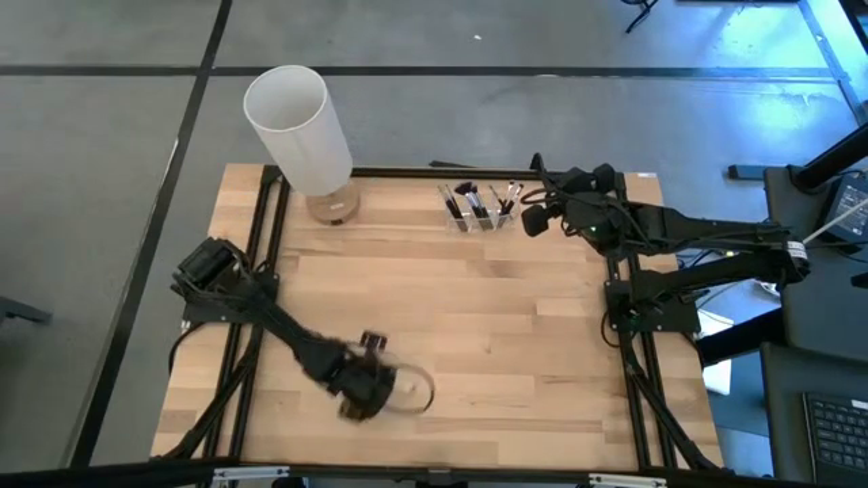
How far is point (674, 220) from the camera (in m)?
0.671
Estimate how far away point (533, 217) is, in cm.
76.2
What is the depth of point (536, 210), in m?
0.762
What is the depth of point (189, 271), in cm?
65.7
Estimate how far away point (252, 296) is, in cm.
66.3
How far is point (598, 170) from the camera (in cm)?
76.9
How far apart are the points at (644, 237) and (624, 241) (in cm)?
3.4
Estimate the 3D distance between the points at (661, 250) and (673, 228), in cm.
3.8
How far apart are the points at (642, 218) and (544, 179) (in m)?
0.206
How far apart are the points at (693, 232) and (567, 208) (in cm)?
19.3
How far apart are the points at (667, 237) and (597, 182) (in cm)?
16.6
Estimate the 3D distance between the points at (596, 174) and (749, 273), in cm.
31.3
